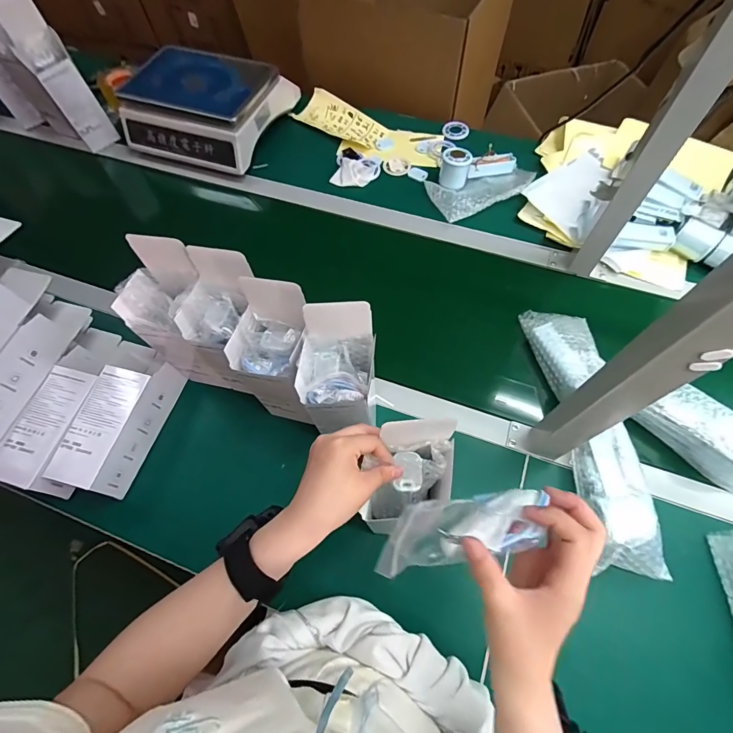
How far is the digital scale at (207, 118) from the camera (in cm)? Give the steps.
Endpoints: (119, 88), (270, 124)
Actual span ≈ 32.9 cm
Apparent span = sqrt((270 - 119)^2 + (124 - 88)^2) = 155 px
Focal length ≈ 400 px
Distance from the camera = focal length * actual span / apparent span = 400 * 32.9 / 155 = 84.9 cm
